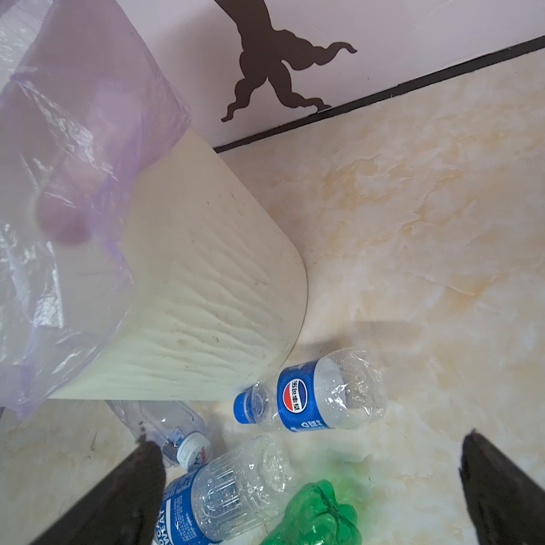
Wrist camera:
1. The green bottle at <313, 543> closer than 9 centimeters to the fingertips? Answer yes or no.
no
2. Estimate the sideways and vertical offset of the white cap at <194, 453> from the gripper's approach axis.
11.8 centimeters left, 22.4 centimeters down
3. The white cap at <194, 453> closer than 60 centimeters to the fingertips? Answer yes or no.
yes
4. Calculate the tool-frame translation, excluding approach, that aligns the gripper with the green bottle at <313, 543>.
0.3 centimeters right, 19.2 centimeters down
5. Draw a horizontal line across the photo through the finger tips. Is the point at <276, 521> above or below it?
below
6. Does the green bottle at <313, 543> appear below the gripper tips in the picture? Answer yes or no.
yes
